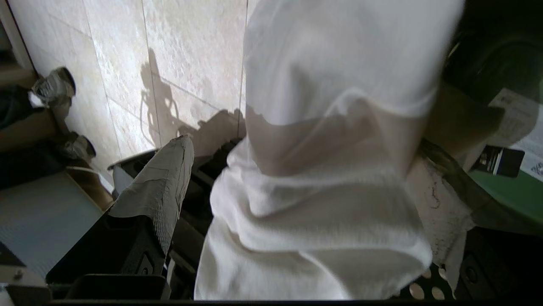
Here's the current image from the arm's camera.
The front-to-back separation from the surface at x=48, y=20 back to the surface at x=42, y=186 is 36.8 cm.
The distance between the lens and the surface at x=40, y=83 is 119.8 cm.
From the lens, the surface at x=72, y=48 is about 105.6 cm away.
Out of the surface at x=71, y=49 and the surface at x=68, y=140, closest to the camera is the surface at x=71, y=49.
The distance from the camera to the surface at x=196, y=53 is 63.9 cm.
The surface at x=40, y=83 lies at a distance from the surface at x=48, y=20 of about 27.9 cm.
